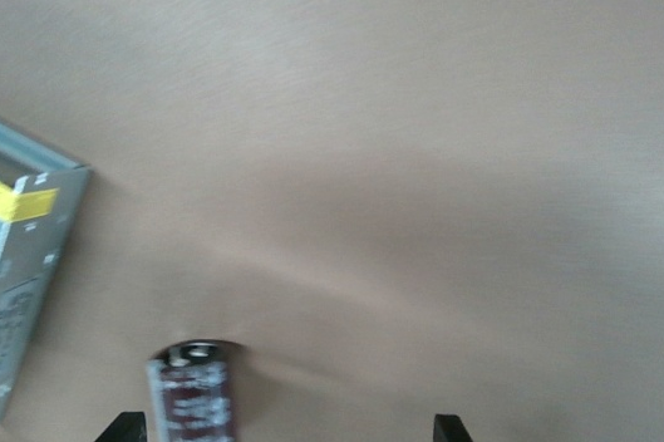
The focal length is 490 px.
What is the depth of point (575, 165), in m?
0.168
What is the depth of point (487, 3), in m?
0.158
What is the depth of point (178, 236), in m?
0.187
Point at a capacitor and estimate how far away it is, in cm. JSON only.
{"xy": [188, 373], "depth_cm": 17.5}
